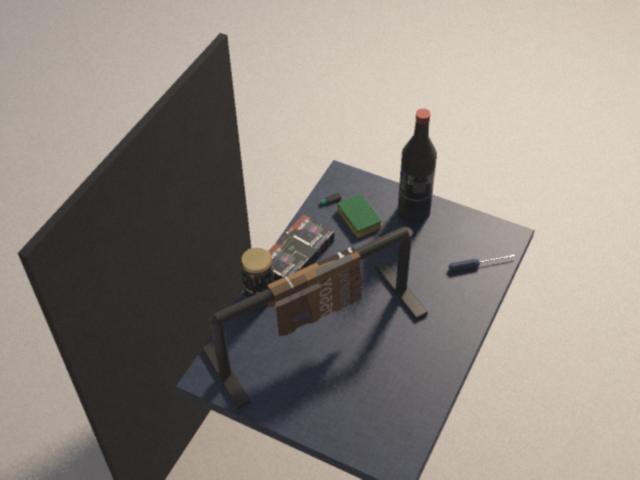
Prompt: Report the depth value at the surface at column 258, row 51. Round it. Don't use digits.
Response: Thirteen feet

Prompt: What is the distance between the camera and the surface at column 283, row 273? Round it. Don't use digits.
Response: Six feet

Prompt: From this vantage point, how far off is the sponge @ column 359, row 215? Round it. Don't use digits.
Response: Seven feet

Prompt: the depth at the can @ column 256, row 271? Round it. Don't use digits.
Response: Six feet

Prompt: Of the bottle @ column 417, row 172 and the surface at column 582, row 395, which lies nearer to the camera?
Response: The bottle @ column 417, row 172

